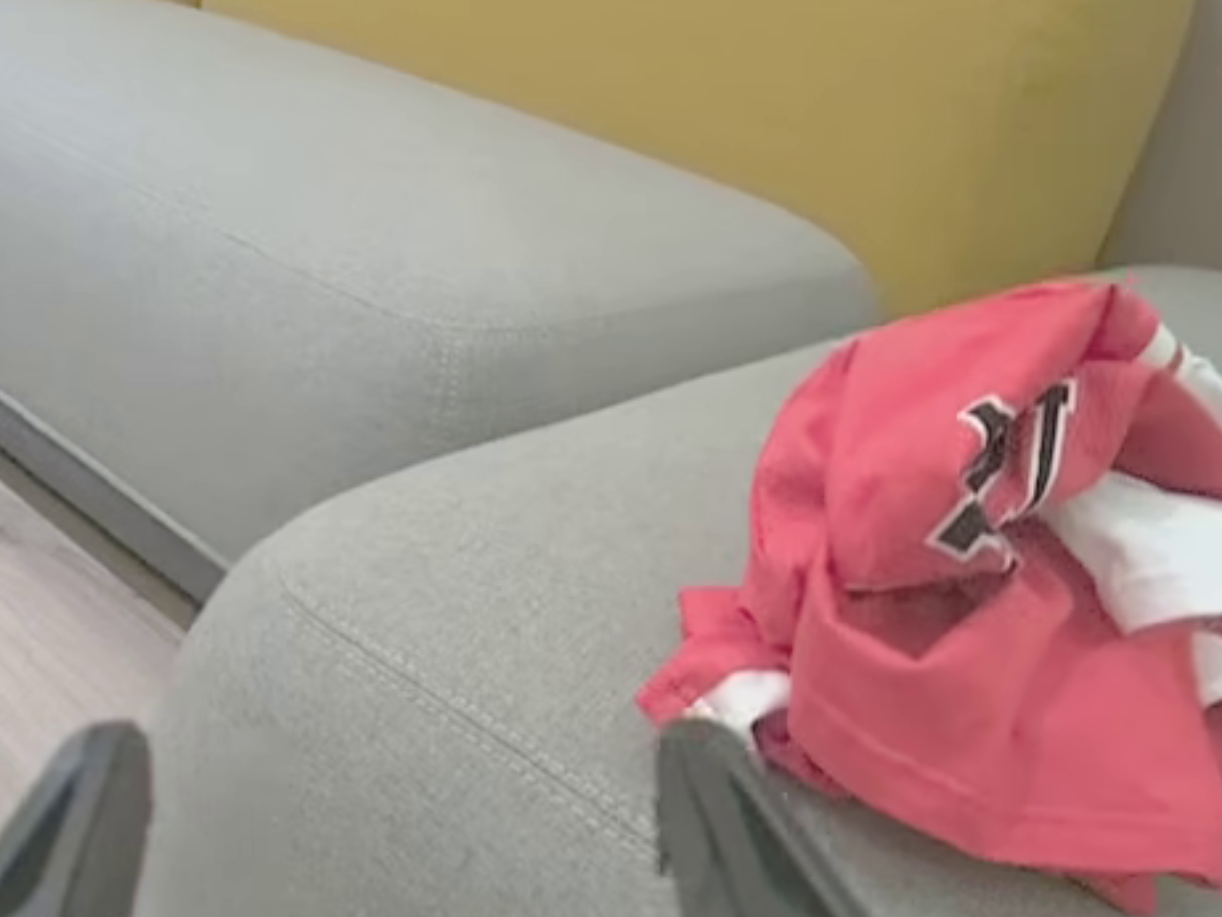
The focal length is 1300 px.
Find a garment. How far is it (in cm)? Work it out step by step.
Pixel: (1077, 587)
Edge pixels: (954, 843), (1178, 339)
Size in the image = √((1178 − 954)² + (843 − 339)²) = 552 px
Physical size ≈ 16.6 cm
Distance = focal length × physical size / size in the image = 1300 × 16.6 / 552 = 39.1 cm
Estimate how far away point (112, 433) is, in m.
1.015
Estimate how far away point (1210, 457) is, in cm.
39.5
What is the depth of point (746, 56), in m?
1.189
